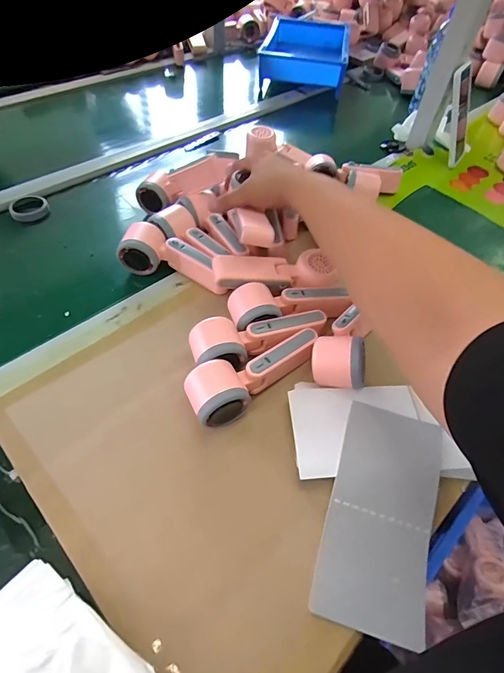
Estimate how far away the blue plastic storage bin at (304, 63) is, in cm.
103.4
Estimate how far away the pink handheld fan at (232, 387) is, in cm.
43.8
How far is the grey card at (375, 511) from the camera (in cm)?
37.2
